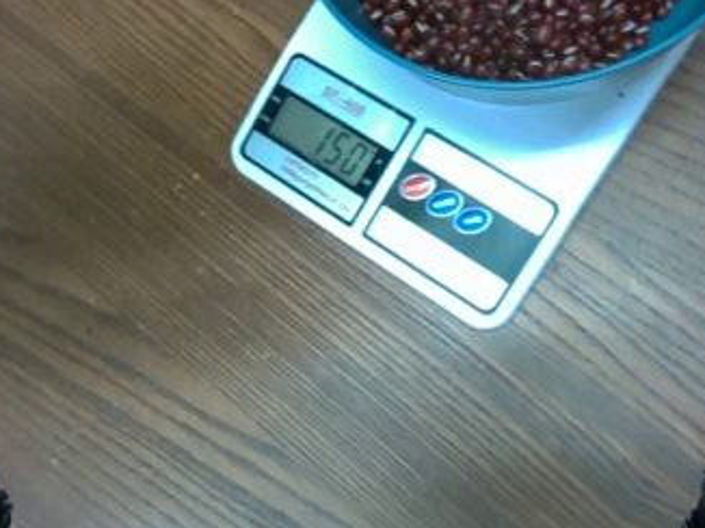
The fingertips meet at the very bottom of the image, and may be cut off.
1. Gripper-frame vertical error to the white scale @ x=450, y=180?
down: 0.023 m
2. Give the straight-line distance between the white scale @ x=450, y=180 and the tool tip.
roughly 0.226 m
